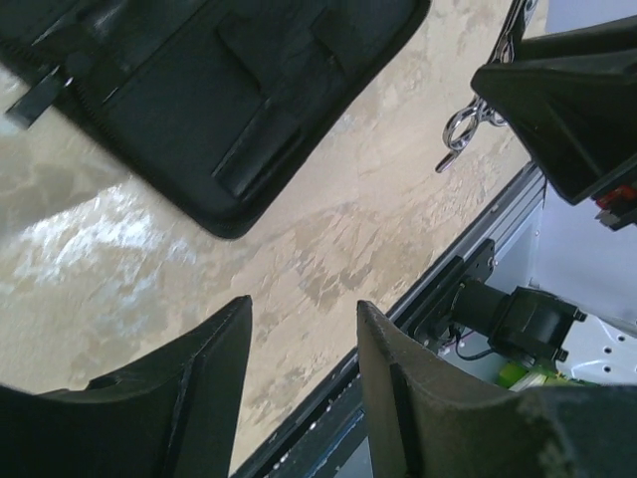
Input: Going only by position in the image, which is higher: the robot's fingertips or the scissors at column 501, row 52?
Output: The scissors at column 501, row 52
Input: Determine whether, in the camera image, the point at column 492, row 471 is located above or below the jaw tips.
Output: Below
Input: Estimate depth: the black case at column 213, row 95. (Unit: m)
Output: 0.196 m
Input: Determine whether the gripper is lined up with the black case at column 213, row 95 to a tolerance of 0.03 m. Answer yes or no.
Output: No
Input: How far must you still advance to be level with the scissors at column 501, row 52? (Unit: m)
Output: 0.111 m
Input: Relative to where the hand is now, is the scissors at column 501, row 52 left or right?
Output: Right
